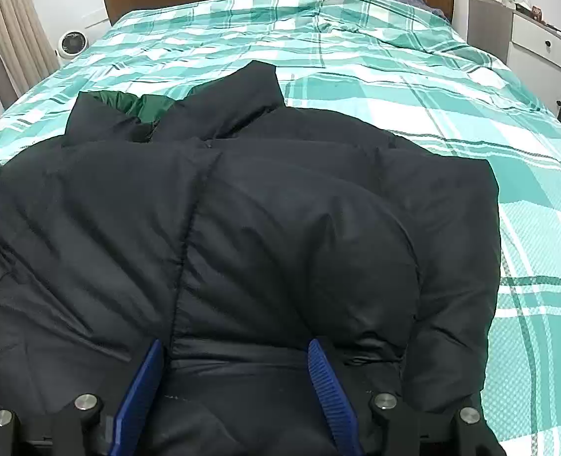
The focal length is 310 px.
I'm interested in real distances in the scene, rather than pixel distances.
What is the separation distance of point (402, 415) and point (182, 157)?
13.7cm

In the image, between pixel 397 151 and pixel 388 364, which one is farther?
pixel 397 151

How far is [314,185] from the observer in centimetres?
13.1

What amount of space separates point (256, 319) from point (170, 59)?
0.746 meters

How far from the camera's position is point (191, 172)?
0.432 feet

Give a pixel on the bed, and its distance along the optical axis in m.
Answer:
(412, 67), 0.502 m

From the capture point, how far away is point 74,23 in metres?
1.333

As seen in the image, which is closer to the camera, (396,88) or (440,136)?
(440,136)

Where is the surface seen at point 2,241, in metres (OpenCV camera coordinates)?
(-0.162, 0.003, 0.123)

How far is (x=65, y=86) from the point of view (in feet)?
2.046

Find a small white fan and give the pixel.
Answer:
(72, 42)

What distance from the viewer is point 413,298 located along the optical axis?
11.8 cm

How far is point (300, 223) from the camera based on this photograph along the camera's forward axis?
0.119m

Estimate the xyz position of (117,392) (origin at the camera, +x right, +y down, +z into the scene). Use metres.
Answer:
(-0.046, 0.048, 0.069)

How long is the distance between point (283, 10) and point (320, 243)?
1.143 meters

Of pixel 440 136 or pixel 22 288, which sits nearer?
pixel 22 288

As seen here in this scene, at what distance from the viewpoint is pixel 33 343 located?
9.5cm

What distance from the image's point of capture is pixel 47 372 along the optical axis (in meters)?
0.088

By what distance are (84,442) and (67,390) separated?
0.053 metres
